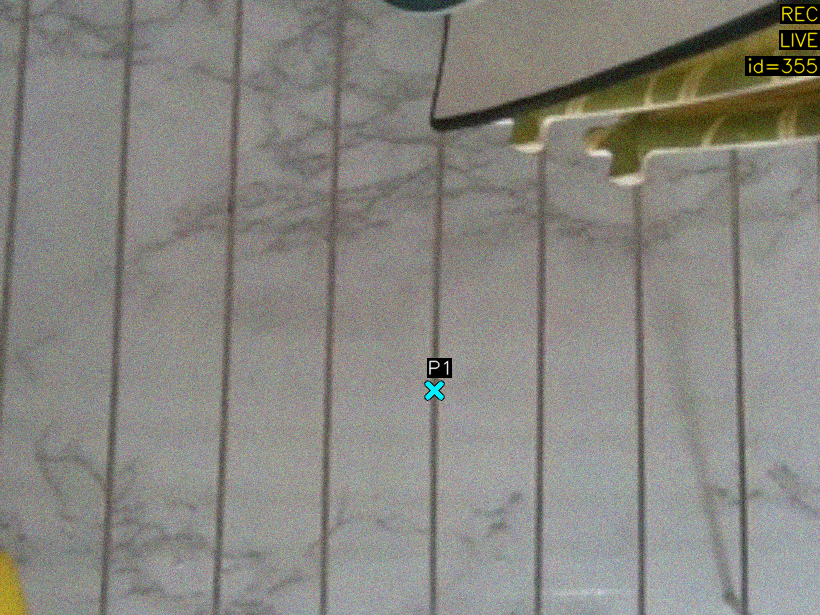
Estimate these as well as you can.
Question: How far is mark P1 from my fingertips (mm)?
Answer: Close to 183 millimeters.

